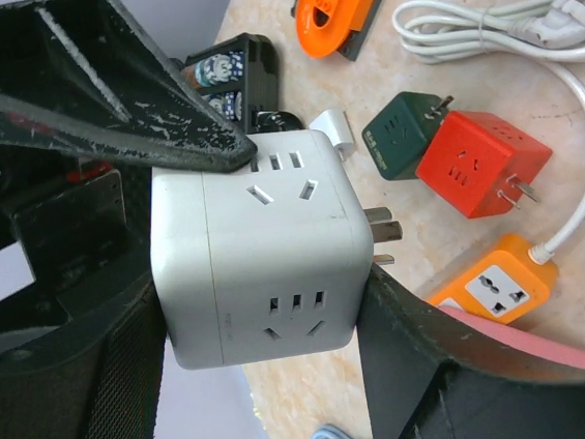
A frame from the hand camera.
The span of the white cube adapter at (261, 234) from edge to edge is 56 millimeters.
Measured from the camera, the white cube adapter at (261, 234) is 113 millimeters away.
